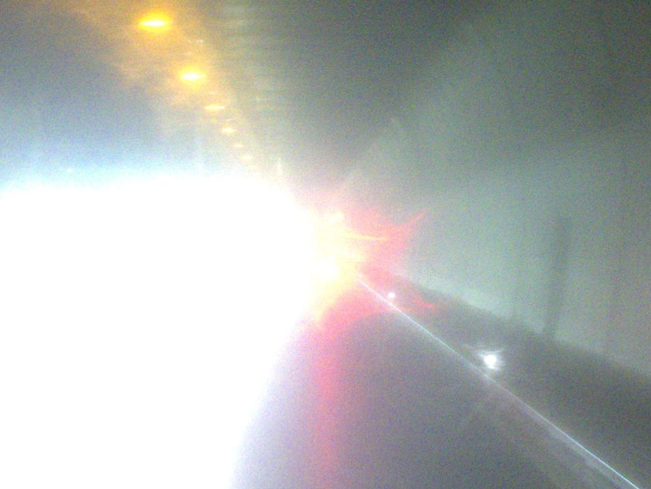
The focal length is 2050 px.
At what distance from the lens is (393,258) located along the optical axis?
28716 millimetres

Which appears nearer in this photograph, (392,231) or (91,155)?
(392,231)

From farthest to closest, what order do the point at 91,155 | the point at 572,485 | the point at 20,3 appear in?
the point at 91,155 > the point at 20,3 > the point at 572,485

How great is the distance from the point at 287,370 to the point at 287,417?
658 mm

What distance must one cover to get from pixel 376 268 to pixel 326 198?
1.21m

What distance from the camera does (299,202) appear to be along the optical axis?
28614 millimetres

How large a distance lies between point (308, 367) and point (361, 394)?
0.83 meters

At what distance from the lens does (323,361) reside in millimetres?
28601

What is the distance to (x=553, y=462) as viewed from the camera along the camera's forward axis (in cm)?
1389

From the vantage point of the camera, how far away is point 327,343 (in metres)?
28.6

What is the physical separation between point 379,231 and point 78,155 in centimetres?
4434

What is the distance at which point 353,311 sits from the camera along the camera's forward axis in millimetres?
28687

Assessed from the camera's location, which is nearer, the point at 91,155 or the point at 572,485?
the point at 572,485

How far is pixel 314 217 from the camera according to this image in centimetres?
2861

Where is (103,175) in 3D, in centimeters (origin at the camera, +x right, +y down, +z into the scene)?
(-782, -241, 7207)

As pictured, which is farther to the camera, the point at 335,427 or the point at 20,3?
the point at 20,3

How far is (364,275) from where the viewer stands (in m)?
28.7

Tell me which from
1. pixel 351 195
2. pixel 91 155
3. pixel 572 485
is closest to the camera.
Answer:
pixel 572 485

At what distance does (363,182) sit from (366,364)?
2.53 metres

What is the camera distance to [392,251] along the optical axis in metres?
28.7

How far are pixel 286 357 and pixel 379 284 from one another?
1.66 meters

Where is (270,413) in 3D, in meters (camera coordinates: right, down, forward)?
(-0.76, 2.33, 28.48)

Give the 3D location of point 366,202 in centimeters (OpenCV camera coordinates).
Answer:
(57, -58, 2865)
